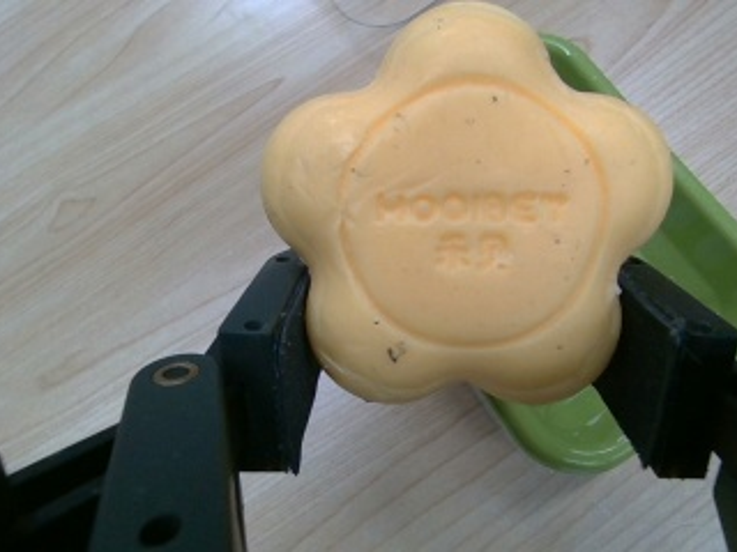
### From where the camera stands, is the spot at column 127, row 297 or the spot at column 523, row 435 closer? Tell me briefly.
The spot at column 523, row 435 is nearer.

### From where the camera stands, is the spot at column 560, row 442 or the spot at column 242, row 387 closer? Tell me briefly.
The spot at column 242, row 387 is nearer.

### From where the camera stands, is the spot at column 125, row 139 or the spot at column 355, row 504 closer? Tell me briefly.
The spot at column 355, row 504 is nearer.

